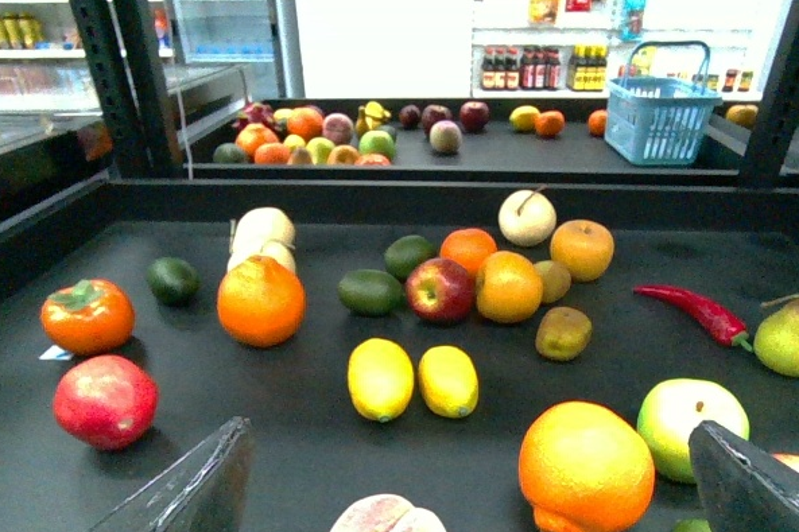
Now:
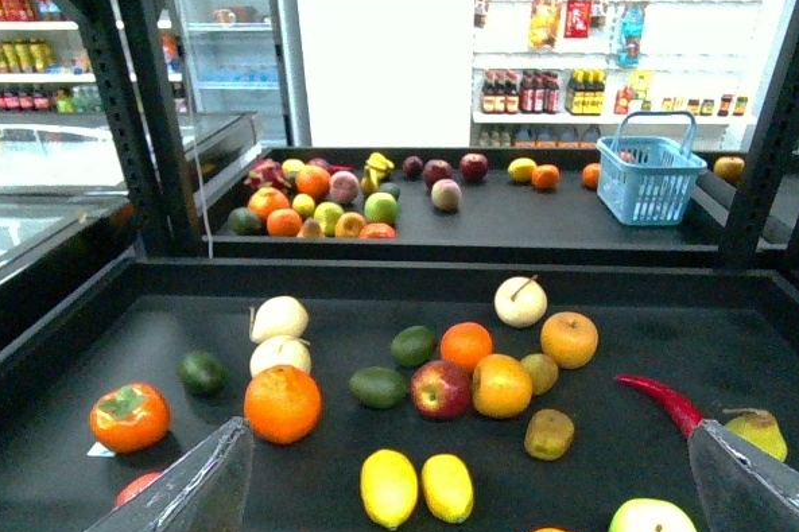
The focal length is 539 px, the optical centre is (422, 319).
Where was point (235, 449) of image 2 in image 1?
on the gripper
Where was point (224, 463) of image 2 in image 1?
on the gripper
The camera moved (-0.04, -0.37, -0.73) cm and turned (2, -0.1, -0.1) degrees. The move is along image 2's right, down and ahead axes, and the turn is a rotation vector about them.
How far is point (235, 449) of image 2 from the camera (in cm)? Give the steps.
Same point in image 1: it moves with the camera, so can't triangulate
Depth by eye ≈ 9.1 cm
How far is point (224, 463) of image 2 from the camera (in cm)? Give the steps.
Same point in image 1: it moves with the camera, so can't triangulate
Depth by eye ≈ 8.6 cm
